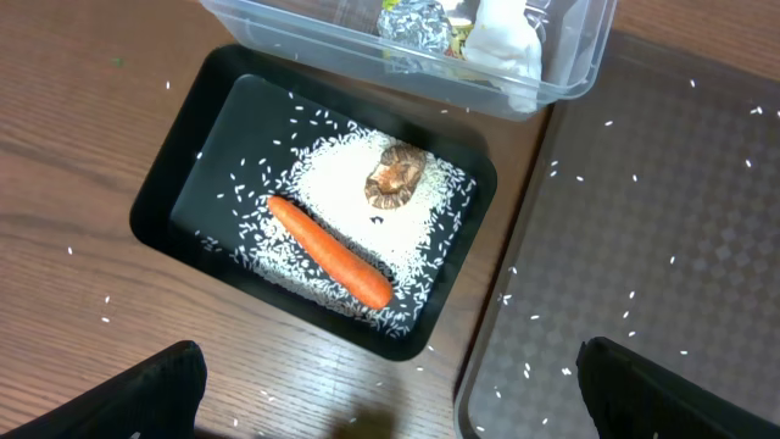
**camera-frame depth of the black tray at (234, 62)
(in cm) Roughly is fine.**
36 cm

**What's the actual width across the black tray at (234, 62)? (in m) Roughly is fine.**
0.28 m

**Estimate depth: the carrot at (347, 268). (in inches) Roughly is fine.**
13 in

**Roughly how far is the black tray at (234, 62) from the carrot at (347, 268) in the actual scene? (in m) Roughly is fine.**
0.22 m

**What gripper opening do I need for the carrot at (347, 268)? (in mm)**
25 mm

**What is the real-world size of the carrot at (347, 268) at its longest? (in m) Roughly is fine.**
0.14 m

